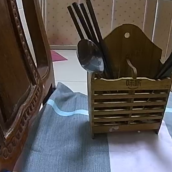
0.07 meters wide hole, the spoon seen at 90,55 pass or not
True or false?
True

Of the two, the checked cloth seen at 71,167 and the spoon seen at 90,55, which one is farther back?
Measured from the camera, the farther of the checked cloth seen at 71,167 and the spoon seen at 90,55 is the checked cloth.

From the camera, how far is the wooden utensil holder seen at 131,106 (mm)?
Along the camera's viewing axis, the wooden utensil holder seen at 131,106 is 344 millimeters out.

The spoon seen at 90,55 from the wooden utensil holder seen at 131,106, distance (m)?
The segment joining the spoon seen at 90,55 and the wooden utensil holder seen at 131,106 has a length of 0.12 meters.

